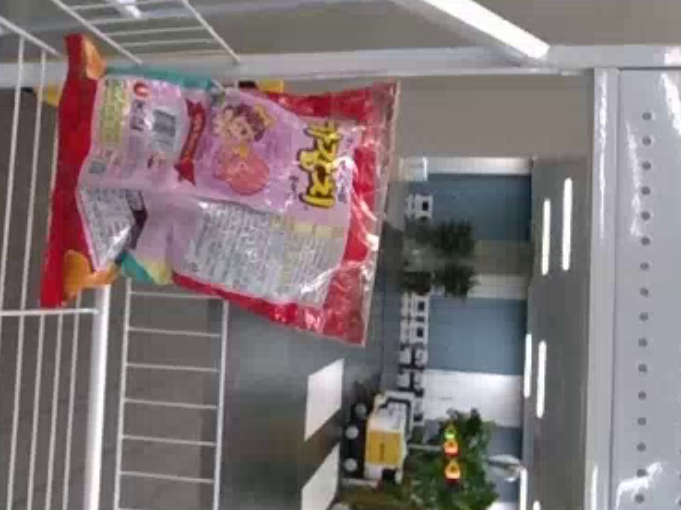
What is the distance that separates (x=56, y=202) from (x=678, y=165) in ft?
1.298

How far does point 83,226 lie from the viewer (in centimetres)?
43.7

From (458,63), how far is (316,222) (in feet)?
0.485

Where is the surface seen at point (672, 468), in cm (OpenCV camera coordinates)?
(20.5, 13.2, 47.1)

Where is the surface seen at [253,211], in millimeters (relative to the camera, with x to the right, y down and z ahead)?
(-54, -27, 447)

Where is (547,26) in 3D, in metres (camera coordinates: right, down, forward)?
(0.410, -0.457, 1.492)

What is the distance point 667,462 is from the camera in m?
0.472

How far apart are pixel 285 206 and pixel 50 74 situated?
0.701ft

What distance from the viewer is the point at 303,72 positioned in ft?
1.659

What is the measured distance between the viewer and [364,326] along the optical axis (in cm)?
49.8

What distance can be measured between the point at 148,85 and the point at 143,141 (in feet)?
0.128

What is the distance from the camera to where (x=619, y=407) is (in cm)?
47.6

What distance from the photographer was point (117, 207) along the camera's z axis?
1.448 ft

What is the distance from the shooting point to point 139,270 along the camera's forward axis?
0.466m

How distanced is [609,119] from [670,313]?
129mm

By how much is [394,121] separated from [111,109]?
19.0 centimetres

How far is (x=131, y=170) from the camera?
0.436 meters

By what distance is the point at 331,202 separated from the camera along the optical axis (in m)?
0.470
